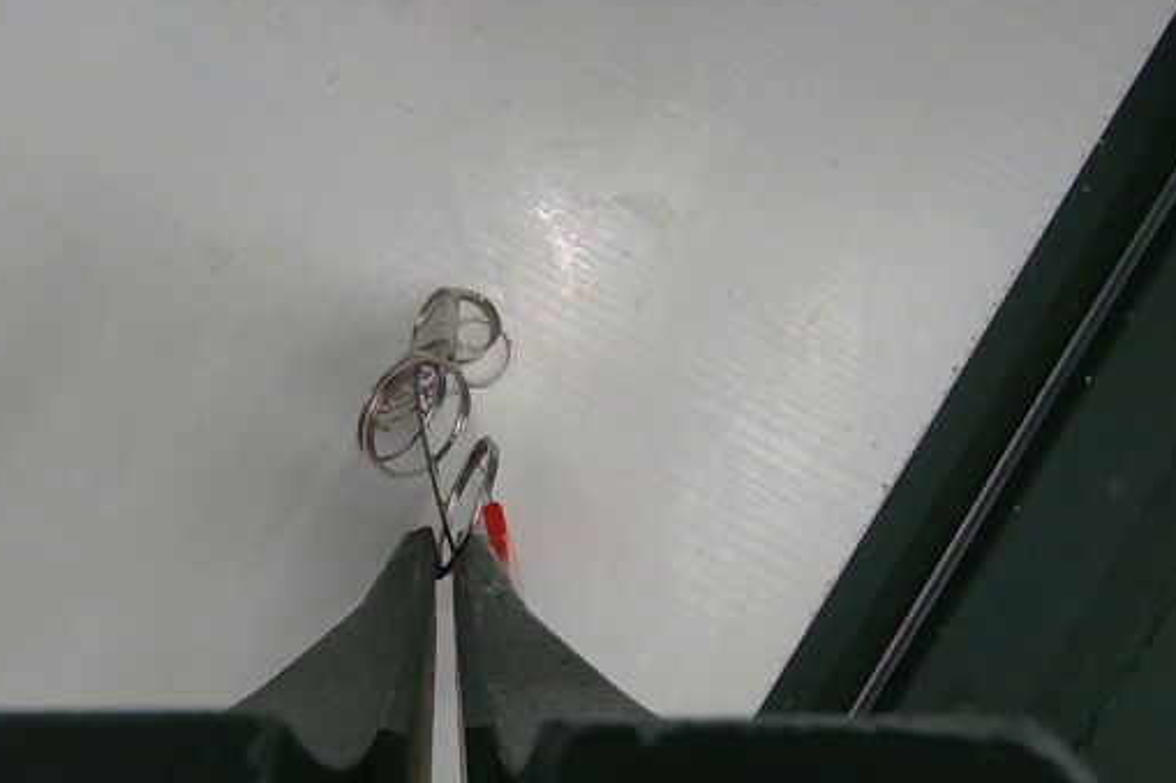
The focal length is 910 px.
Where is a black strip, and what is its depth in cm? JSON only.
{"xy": [1126, 176], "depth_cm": 29.7}
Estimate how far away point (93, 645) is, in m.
0.294
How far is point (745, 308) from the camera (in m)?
0.294
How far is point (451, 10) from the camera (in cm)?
28.8
